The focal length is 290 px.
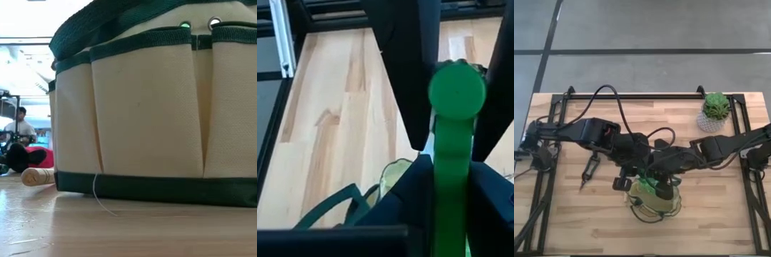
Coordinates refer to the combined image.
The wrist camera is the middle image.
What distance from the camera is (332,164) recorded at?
1.386 feet

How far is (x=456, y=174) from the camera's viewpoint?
0.266ft

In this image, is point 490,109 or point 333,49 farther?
point 333,49

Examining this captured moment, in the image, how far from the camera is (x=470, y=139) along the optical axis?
0.251ft

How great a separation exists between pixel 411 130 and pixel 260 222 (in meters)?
0.38

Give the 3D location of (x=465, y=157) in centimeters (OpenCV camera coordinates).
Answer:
(2.2, 0.8, 7.9)

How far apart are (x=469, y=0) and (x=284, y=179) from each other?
450 millimetres

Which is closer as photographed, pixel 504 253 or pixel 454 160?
pixel 504 253

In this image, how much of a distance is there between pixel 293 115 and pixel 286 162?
0.08 metres

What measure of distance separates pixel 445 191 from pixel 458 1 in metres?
0.54

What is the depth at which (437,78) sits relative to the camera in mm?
69

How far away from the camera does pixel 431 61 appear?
0.08m

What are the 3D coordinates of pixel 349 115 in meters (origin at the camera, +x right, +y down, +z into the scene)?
(-0.055, -0.021, 0.461)

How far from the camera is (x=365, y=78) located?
0.49 m

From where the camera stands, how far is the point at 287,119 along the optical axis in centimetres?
48.1

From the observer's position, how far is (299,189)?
41.4cm

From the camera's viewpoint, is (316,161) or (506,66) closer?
(506,66)
